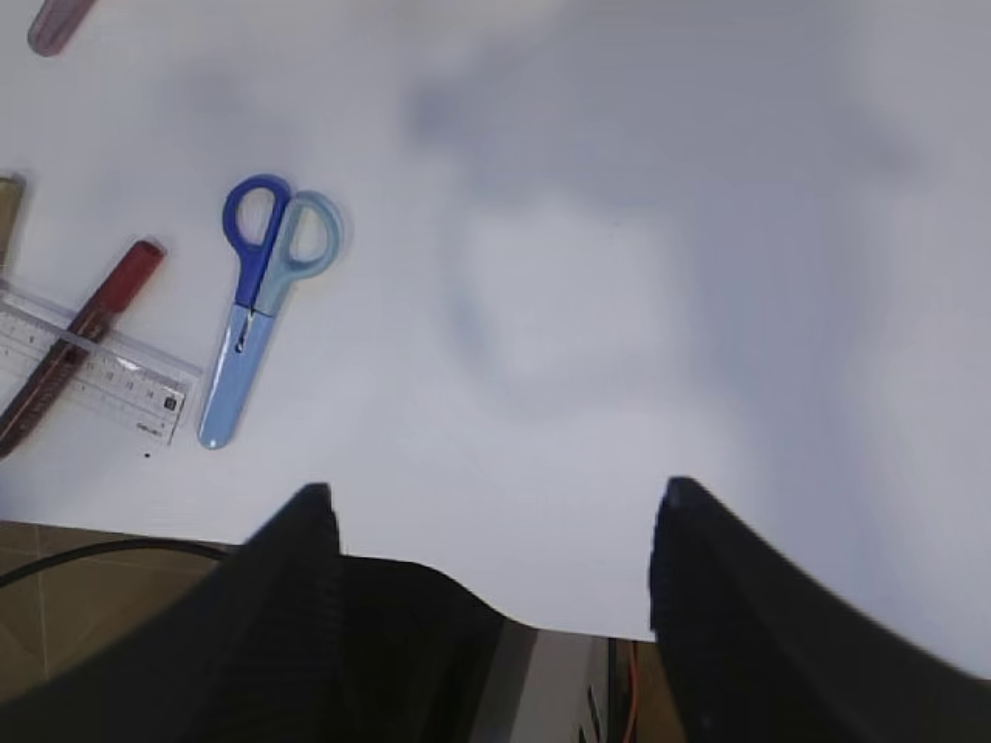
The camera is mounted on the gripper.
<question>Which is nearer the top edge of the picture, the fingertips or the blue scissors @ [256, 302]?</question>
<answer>The blue scissors @ [256, 302].</answer>
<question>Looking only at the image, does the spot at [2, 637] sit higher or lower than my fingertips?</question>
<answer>Lower.</answer>
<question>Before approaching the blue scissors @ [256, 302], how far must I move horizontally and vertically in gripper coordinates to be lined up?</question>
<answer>9.6cm left, 4.5cm down.</answer>
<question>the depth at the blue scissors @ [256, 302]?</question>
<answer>32.4cm.</answer>
